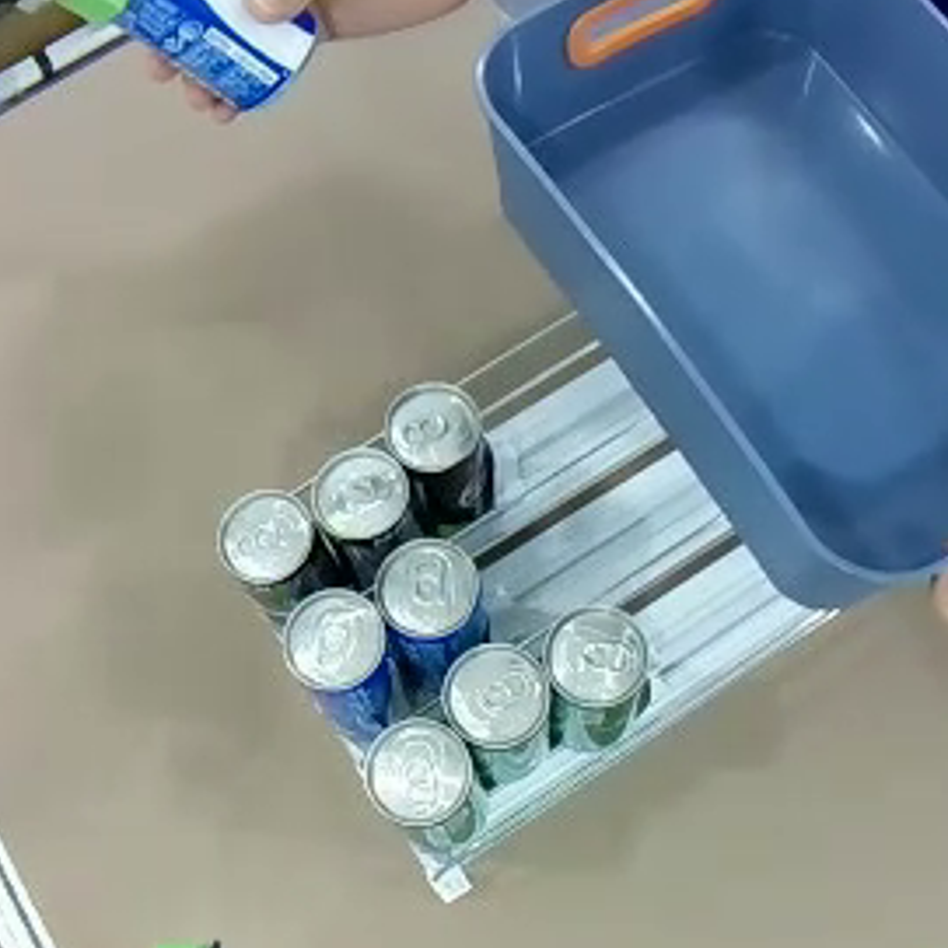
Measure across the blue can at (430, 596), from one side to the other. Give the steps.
True size ≈ 6.1 cm
Edge pixels: (414, 545), (451, 662)
Apparent size = √((451 − 414)² + (662 − 545)²) = 123 px
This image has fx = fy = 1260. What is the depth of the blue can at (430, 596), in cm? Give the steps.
Depth = focal length × true size / apparent size = 1260 × 6.1 / 123 = 62.5 cm
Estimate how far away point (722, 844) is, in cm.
72.5
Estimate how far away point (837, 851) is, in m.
0.72
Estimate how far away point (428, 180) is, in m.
0.85
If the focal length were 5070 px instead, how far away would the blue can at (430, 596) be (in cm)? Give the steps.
Depth = focal length × true size / apparent size = 5070 × 6.1 / 123 = 251.4 cm
